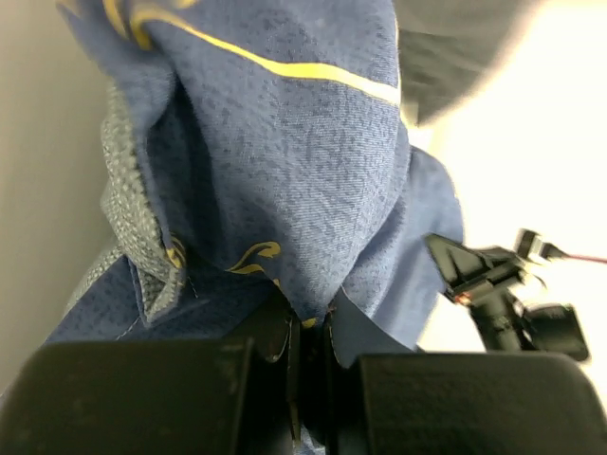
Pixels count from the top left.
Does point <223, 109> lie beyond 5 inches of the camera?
No.
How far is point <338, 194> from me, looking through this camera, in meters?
Around 0.099 meters.
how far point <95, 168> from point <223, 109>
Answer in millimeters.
Around 144 millimeters.
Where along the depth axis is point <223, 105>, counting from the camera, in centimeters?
Around 9.1 centimeters.
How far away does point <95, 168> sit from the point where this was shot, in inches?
Around 7.9 inches.
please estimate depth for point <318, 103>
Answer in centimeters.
Around 9.8 centimeters.
